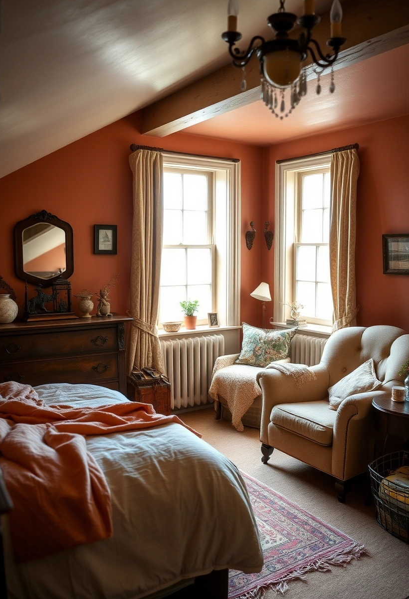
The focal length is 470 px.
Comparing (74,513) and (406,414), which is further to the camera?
(406,414)

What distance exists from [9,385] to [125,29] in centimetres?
204

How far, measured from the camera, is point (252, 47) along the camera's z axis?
65.4 inches

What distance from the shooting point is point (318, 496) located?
3.20 metres

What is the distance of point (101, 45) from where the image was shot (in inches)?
63.8

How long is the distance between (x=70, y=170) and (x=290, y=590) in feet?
11.7

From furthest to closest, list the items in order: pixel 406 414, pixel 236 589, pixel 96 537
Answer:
pixel 406 414 > pixel 236 589 > pixel 96 537

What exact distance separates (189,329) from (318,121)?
2.41 metres

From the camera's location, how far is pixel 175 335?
4780mm

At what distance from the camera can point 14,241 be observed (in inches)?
154

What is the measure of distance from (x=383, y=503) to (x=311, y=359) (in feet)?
6.83

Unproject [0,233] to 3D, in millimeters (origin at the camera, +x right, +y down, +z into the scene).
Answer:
(-1690, -543, 3876)

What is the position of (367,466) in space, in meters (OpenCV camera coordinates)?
(1.07, 1.10, 3.07)

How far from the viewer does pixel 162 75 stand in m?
2.98

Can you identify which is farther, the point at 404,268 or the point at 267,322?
the point at 267,322

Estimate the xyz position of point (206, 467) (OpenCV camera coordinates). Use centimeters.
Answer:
(1, 74, 205)

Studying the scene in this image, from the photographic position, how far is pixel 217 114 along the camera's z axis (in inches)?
143

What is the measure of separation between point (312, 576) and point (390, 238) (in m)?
2.86

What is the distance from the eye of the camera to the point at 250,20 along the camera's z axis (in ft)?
8.18

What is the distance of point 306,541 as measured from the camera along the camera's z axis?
2690 millimetres

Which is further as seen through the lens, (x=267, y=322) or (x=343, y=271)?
(x=267, y=322)

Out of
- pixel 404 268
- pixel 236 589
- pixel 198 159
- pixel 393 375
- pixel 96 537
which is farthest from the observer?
pixel 198 159

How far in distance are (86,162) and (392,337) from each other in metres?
3.01
